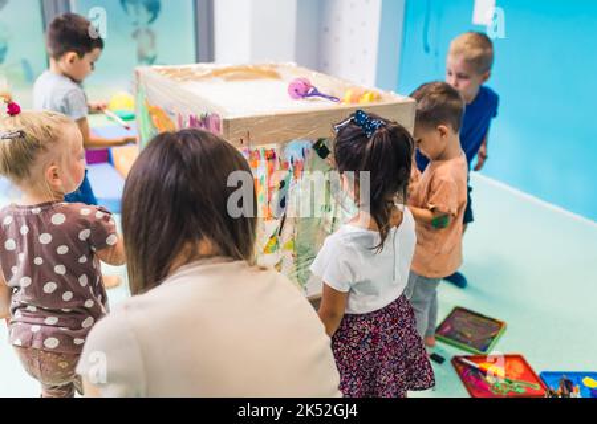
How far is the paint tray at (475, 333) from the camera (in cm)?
197.3
